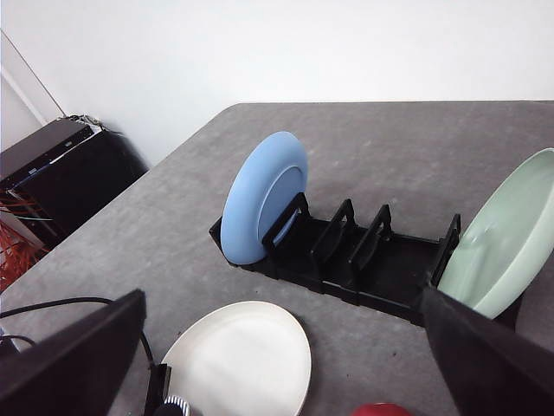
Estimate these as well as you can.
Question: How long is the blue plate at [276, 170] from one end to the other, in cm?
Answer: 18.5 cm

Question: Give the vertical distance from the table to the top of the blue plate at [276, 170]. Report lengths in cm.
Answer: 18.4 cm

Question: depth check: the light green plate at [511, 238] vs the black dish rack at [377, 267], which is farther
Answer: The black dish rack

